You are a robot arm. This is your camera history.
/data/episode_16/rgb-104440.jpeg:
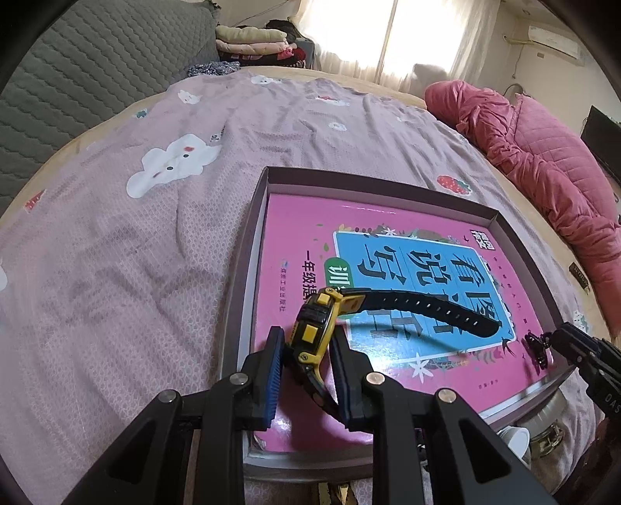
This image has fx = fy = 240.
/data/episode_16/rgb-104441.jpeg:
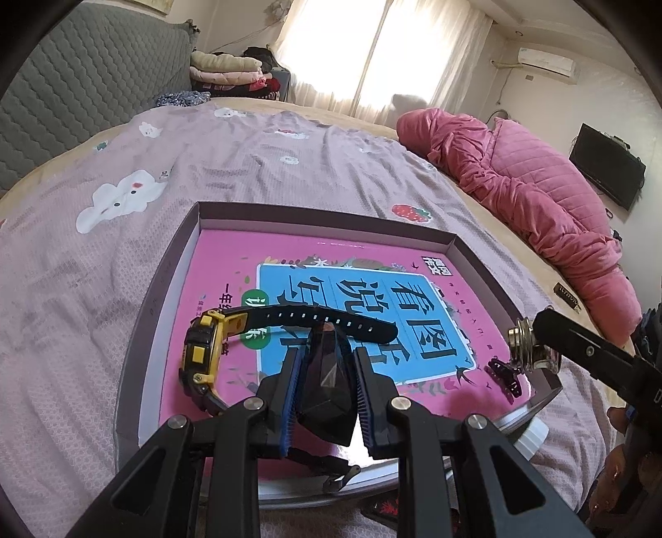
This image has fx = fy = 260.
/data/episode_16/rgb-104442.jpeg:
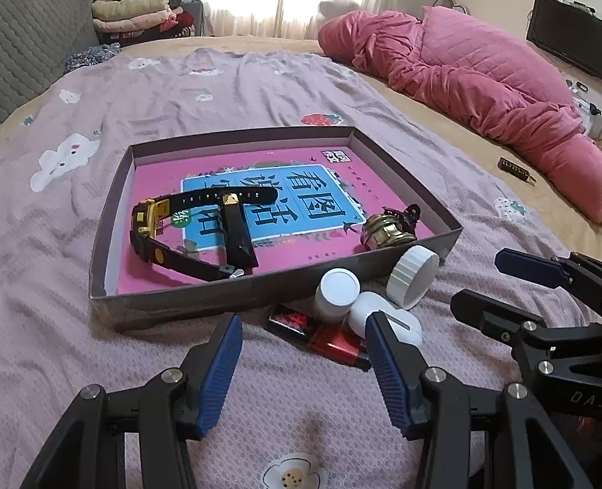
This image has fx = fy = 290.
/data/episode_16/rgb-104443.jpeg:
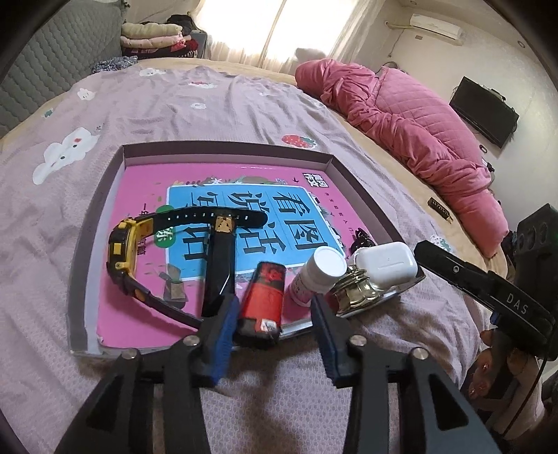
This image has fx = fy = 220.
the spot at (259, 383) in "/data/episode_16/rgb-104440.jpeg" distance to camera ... 7.4 centimeters.
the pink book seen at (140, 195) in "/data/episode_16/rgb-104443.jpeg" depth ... 18.2 centimeters.
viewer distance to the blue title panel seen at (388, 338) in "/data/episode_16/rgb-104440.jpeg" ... 14.3 centimeters.
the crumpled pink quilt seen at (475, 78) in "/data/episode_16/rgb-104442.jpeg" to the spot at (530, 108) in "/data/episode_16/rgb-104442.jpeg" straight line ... 18.5 centimeters.
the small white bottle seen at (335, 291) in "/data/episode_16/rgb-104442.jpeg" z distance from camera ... 17.6 centimeters.
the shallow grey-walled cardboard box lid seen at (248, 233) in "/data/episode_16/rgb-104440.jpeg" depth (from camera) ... 15.3 centimeters.
